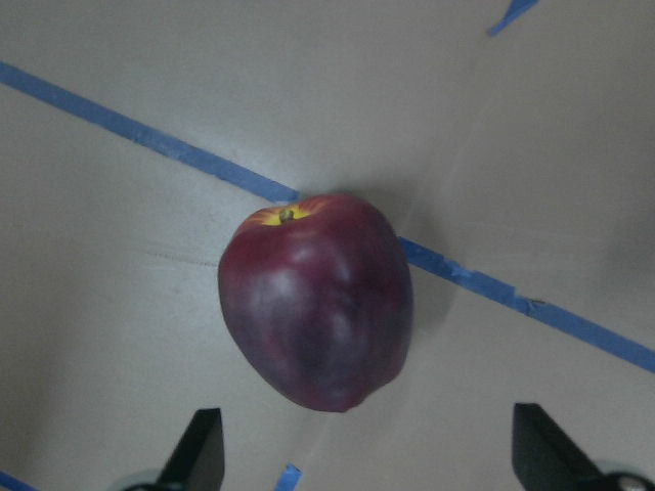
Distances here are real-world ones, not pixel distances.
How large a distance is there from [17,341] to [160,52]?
0.179m

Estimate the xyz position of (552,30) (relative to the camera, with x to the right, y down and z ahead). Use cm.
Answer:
(8.8, -8.6, 19.1)

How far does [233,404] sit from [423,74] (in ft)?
0.622

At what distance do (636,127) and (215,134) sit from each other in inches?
7.15

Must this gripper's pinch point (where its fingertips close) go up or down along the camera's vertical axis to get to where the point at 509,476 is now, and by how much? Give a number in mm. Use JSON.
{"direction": "down", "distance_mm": 58}

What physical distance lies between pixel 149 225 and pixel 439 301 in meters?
0.147

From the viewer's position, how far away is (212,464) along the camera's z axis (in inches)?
5.22

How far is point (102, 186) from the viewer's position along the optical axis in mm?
235

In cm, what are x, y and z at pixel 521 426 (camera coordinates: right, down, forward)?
(5.5, 5.4, 13.8)

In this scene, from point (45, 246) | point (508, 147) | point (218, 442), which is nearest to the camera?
point (218, 442)

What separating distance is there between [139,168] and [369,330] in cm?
14.2

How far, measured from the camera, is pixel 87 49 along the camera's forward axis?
22.0 cm

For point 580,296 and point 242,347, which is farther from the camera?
point 580,296

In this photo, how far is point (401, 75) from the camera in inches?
7.98

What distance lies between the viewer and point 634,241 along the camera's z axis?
20.4 cm

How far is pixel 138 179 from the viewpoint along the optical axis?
231 mm

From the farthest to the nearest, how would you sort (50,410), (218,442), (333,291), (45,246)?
1. (50,410)
2. (45,246)
3. (333,291)
4. (218,442)

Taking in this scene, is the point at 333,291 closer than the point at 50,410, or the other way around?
the point at 333,291

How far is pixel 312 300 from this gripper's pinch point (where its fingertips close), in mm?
44

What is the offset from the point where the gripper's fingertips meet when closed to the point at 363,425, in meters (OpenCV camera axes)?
(0.005, 0.034, 0.084)

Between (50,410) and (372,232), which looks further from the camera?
(50,410)

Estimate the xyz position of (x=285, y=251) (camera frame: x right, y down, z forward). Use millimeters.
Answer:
(-17, 3, 162)

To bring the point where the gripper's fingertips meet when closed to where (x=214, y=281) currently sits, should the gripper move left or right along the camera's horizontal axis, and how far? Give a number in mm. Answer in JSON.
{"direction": "left", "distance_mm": 71}

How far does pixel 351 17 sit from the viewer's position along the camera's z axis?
20.1 cm

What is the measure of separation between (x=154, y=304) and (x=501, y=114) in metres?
0.191

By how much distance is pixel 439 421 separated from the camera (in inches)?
9.33

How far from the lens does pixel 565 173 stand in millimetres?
202
